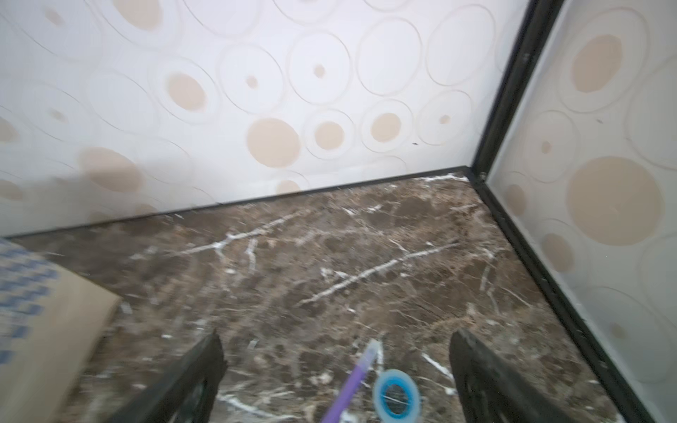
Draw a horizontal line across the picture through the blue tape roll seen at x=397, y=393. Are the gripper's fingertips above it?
Yes.
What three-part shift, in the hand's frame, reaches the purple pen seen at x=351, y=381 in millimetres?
Right 16 mm; down 204 mm; forward 102 mm.
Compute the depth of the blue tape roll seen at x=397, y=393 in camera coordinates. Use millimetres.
266 mm.
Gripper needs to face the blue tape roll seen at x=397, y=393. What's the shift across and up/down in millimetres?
Right 67 mm; down 203 mm.
